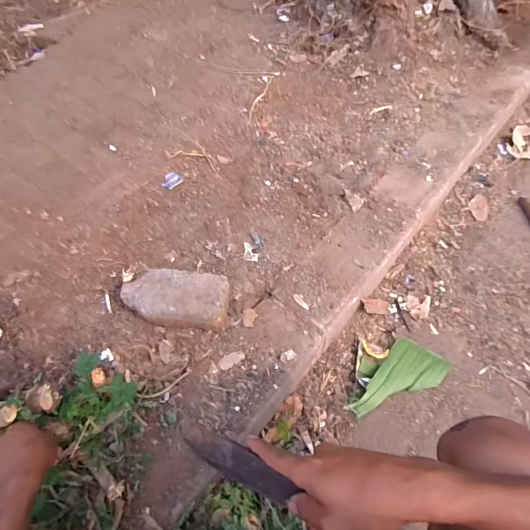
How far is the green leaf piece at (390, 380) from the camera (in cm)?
79.8
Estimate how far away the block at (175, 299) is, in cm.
75.5
